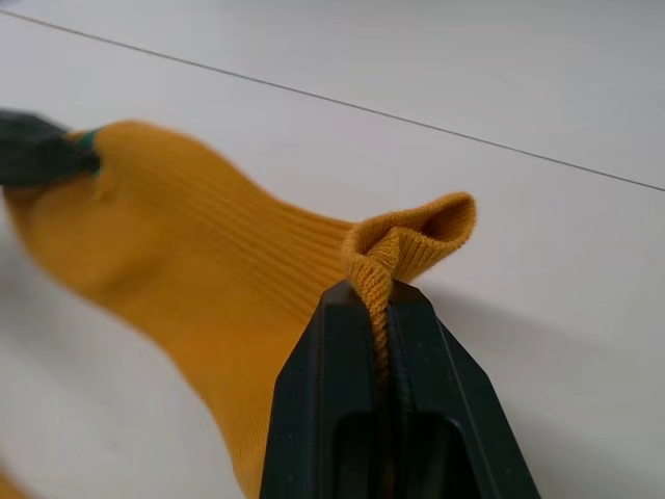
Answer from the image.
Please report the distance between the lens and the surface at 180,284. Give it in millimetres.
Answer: 142 millimetres
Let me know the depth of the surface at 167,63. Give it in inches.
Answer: 14.0 inches
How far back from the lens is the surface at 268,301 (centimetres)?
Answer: 12.3 centimetres
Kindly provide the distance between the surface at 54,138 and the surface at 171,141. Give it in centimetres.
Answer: 5.1 centimetres
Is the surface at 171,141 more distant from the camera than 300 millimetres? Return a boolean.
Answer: False
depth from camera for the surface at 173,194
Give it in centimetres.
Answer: 14.6 centimetres
